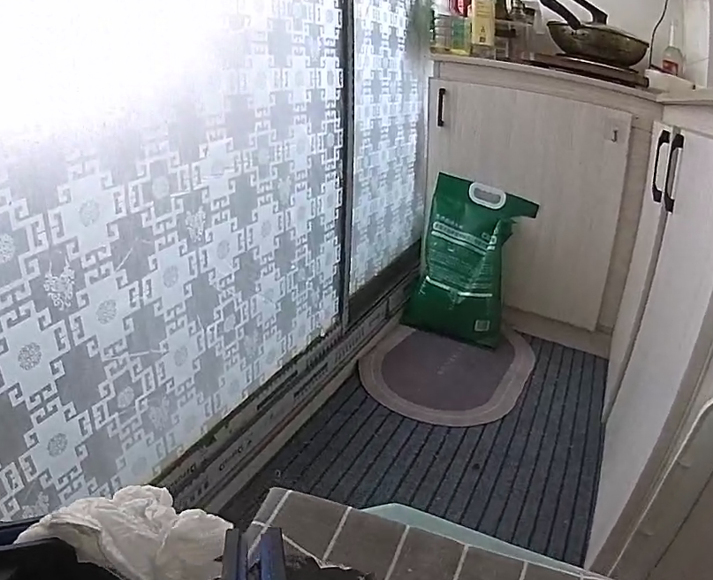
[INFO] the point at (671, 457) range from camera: 53 cm
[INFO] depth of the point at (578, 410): 115 cm
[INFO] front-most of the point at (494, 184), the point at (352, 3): the point at (352, 3)
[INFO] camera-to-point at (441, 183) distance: 140 cm
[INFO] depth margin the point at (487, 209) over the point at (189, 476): 62 cm
